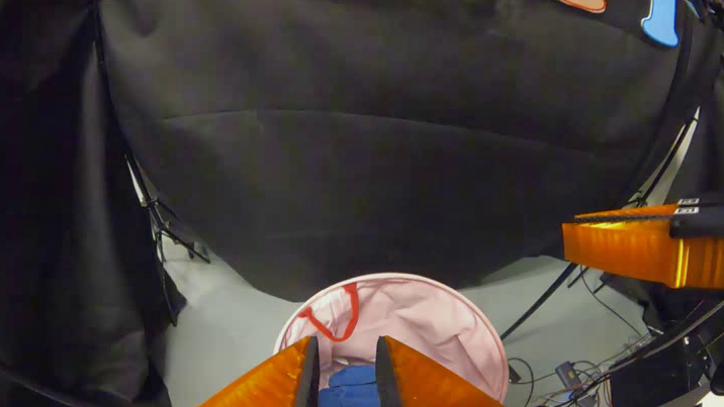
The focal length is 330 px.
Which is nearer to us in this shot, pixel x=546, y=44 or pixel x=593, y=137?
Pixel x=546, y=44
Okay, the round pink fabric hamper seen at x=427, y=317 versus pixel x=260, y=331: which one's closer to the camera?
The round pink fabric hamper seen at x=427, y=317
the camera and pixel x=516, y=120 less than 0.31 m apart?
Nope
Tell me which of pixel x=400, y=303 and pixel x=311, y=271 sits nearer to the lens.
Pixel x=400, y=303
Pixel x=556, y=392 is less than 0.4 m from camera, true?
Nope
